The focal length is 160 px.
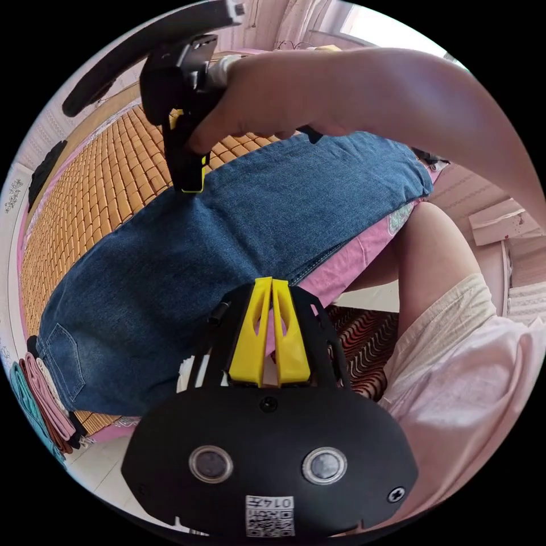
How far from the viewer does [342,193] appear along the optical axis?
0.198m

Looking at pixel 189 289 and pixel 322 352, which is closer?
pixel 322 352

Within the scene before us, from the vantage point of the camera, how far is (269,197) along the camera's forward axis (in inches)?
7.29

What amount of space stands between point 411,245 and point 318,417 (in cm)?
34.2

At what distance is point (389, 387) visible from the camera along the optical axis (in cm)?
16.1

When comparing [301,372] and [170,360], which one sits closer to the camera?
[301,372]

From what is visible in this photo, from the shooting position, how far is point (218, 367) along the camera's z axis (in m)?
0.061

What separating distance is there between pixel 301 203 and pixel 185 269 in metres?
0.157

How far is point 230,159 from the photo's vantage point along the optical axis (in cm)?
19.5

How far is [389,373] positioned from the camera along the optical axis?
0.608 feet

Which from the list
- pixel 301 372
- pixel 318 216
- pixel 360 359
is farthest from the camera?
pixel 360 359

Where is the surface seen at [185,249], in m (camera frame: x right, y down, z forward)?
(-0.096, -0.032, 0.156)

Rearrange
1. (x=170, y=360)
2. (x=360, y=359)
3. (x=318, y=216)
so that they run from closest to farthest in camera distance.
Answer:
(x=170, y=360) → (x=318, y=216) → (x=360, y=359)

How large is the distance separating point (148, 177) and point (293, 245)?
257 mm

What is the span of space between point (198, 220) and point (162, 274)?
0.236ft

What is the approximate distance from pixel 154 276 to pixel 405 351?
336 mm

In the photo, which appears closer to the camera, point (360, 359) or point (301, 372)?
point (301, 372)

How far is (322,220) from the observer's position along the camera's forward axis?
0.187 m

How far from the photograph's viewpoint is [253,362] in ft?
0.213

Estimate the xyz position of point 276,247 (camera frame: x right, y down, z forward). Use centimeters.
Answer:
(0.2, -3.5, 17.7)

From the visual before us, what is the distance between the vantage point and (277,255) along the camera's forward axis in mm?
176

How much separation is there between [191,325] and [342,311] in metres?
0.439

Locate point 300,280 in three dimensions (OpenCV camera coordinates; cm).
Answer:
(3.0, 0.2, 18.0)
